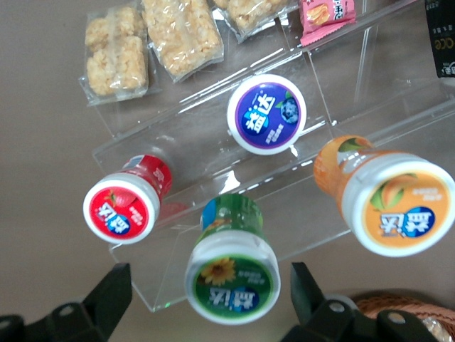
What's the depth of the orange-lidded bottle near <391, 203> in this frame?
[A] 67 millimeters
[B] 32 millimeters
[C] 140 millimeters
C
How long is the red-lidded bottle near <124, 206>?
[A] 127 millimeters
[B] 257 millimeters
[C] 181 millimeters
[D] 90 millimeters
D
I'm curious how wide the red-lidded bottle near <124, 206> is.
[A] 85 millimeters
[B] 33 millimeters
[C] 53 millimeters
[D] 136 millimeters
C
What's the grasp width for the dark-blue-lidded bottle near <266, 115>?
[A] 83 millimeters
[B] 54 millimeters
B
Which one is less deep in the scene, the dark-blue-lidded bottle near <266, 115> or the green gum?
[A] the green gum
[B] the dark-blue-lidded bottle
A
